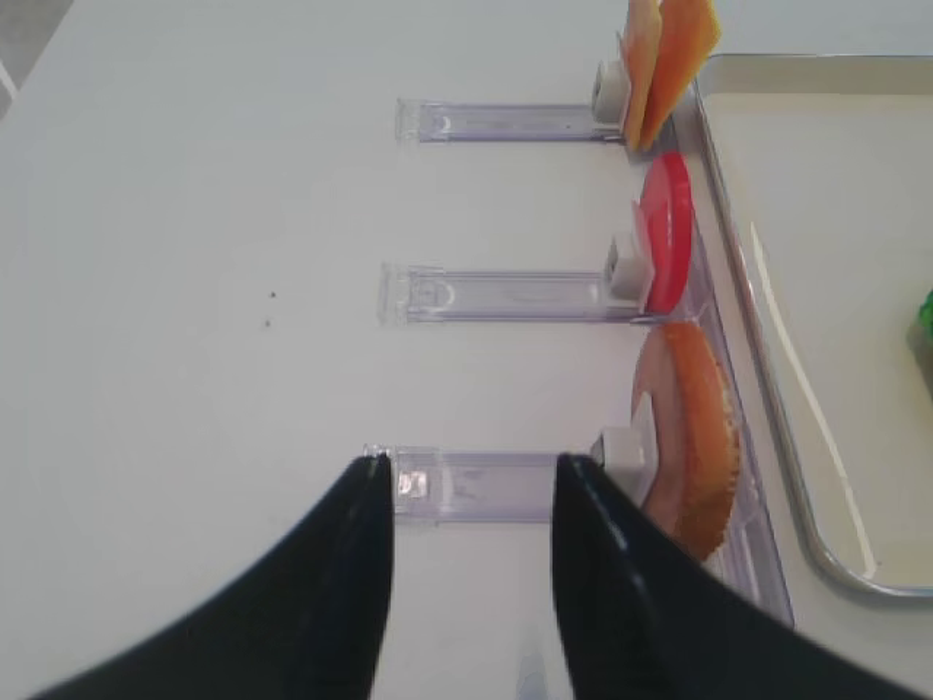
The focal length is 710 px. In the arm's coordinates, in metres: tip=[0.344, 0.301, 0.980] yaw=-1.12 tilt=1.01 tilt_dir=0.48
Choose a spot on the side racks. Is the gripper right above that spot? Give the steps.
Side racks: pixel (503, 292)
Where the gripper would land: (489, 692)
Error right in the image ≈ 0.014 m
Error up in the image ≈ 0.200 m
Image right, in the arm's axes = (cos(yaw), sin(yaw)) = (cos(-1.12), sin(-1.12)) = (0.436, -0.900)
Image up, in the arm's axes = (-sin(yaw), cos(yaw)) = (0.900, 0.436)
Move = error right × image right + error up × image up = 0.014 × (0.436, -0.900) + 0.200 × (0.900, 0.436) = (0.186, 0.075) m
New position = tip + move = (0.344, 0.301) + (0.186, 0.075) = (0.530, 0.376) m
Distance to move = √(0.186² + 0.075²) = 0.201 m
Lined up (within 0.02 m)? 0.201 ≥ 0.02, so no
